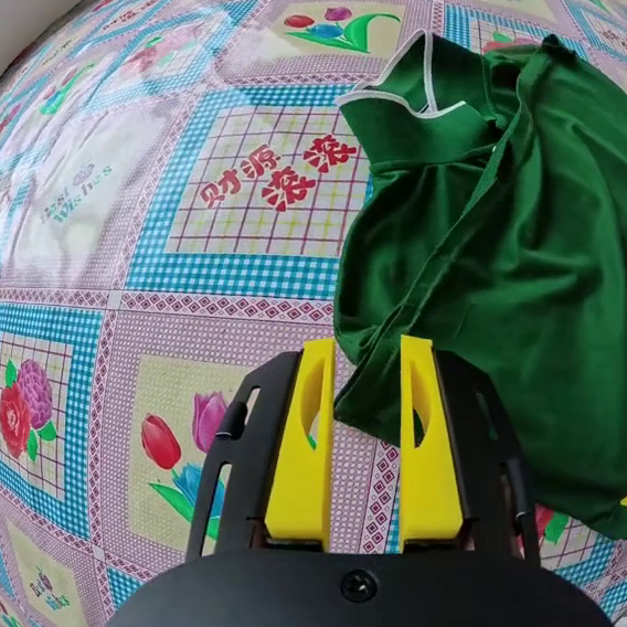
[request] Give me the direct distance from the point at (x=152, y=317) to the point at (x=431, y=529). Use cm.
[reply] About 26.3 centimetres.
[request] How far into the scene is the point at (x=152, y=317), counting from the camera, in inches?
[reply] About 10.0 inches.
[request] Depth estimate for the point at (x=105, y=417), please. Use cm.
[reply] About 24.4 centimetres.
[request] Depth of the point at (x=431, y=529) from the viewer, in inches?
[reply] About 2.1 inches.
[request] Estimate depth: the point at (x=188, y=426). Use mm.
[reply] About 229 millimetres.
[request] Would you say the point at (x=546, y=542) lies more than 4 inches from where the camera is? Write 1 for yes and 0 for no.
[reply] 1
